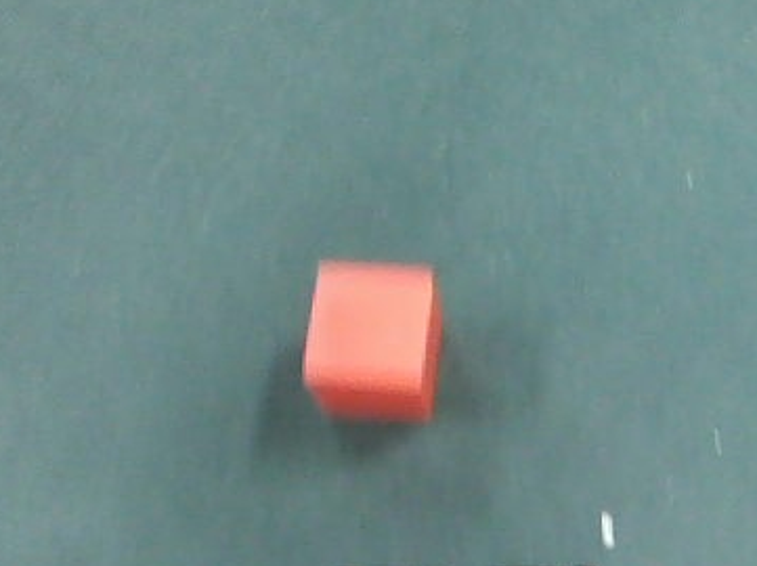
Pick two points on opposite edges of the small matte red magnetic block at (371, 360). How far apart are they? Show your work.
True span ≈ 4.8 cm
Opposite edges: (366, 417), (380, 263)
Apparent span = √((380 - 366)² + (417 - 263)²) = 155 px
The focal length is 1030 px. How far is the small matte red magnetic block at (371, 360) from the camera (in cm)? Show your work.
Depth = focal length · true span / apparent span = 1030 · 4.8 / 155 = 31.9 cm
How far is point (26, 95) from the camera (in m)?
0.38
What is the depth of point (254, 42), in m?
0.39
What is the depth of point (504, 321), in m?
0.34
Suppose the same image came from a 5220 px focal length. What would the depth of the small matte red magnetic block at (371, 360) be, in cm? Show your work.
Depth = focal length · true span / apparent span = 5220 · 4.8 / 155 = 161.7 cm
